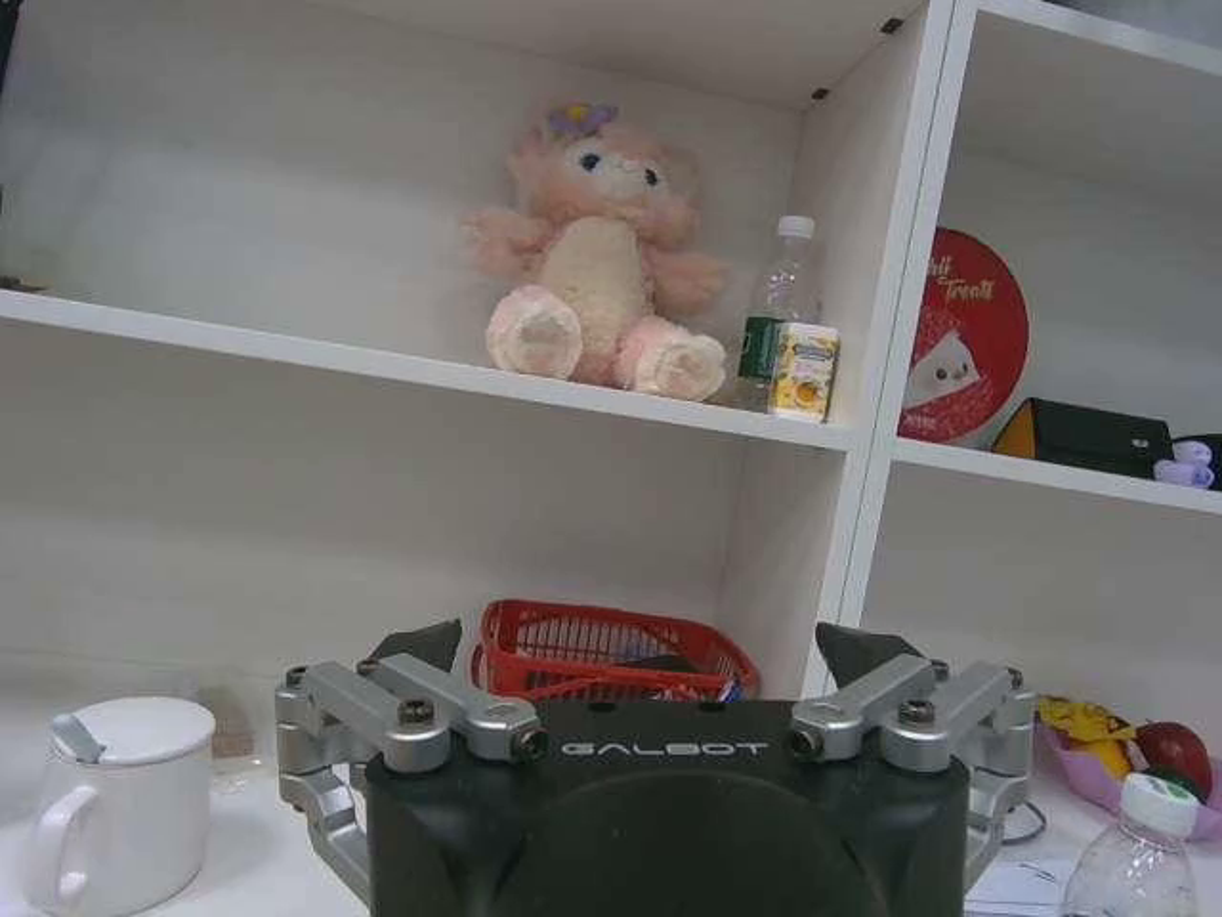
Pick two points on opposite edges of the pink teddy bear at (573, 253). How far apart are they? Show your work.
Physical span ≈ 20.2 cm
Edge pixels: (476, 253), (697, 253)
Apparent span = 697 - 476 = 221 px
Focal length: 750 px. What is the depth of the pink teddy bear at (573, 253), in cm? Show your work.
Depth = focal length * physical span / apparent span = 750 * 20.2 / 221 = 68.6 cm
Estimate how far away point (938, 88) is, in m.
0.56
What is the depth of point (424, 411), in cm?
76.4
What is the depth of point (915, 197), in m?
0.56
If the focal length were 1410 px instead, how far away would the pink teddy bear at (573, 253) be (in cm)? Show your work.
Depth = focal length * physical span / apparent span = 1410 * 20.2 / 221 = 128.9 cm
